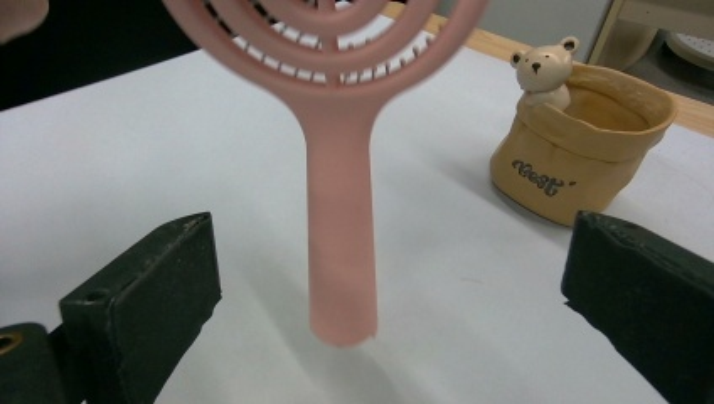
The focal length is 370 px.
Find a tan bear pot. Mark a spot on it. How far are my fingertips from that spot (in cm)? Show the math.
Where the fingertips would meet: pixel (385, 223), depth ≈ 11.2 cm
Tan bear pot: pixel (580, 160), depth ≈ 20.2 cm
Ahead = object depth − fingertip depth = 20.2 − 11.2 = 9.0 cm
Right of the fingertips ≈ 11.5 cm
Down from the fingertips ≈ -2.9 cm
Straight-line distance = √(ahead² + right² + down²) = √(9.0² + 11.5² + (-2.9)²) = 14.9 cm
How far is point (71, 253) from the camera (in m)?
0.248
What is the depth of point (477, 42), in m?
0.456
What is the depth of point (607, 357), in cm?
18.1
